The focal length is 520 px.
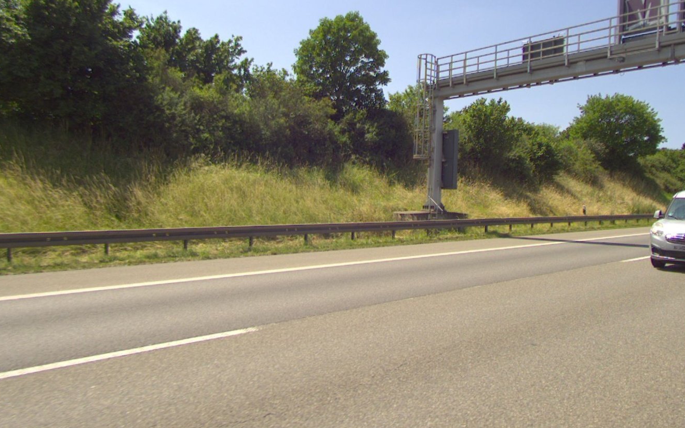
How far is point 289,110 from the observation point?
25.8 meters

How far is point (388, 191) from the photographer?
85.6ft

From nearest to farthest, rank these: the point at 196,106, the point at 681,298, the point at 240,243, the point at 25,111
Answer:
the point at 681,298 < the point at 240,243 < the point at 25,111 < the point at 196,106

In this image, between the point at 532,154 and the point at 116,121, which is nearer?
the point at 116,121

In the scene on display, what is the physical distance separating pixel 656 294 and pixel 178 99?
64.9 ft

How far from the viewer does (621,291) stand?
854cm

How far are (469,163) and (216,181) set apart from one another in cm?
1934

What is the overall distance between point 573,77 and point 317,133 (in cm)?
1170

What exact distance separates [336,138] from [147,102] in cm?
1011

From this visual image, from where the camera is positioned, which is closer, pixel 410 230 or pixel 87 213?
pixel 87 213

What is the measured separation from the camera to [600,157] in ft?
167

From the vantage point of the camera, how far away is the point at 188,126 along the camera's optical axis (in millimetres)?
22430

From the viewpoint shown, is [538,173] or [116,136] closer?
[116,136]

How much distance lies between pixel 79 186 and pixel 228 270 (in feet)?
30.0

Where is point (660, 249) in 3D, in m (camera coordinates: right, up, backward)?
(7.20, -0.76, -11.93)

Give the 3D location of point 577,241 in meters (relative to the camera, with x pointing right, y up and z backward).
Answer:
(8.59, -0.96, -19.18)

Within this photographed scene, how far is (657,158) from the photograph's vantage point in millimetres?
61173

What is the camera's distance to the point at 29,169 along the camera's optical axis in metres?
16.9

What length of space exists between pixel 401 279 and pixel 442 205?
15.2 meters

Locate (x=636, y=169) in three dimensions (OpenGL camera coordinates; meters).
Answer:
(29.89, 4.42, -53.29)

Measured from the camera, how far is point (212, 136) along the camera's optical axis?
22.4 meters

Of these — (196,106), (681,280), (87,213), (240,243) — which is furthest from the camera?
(196,106)

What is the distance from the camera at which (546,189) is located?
37.9 metres
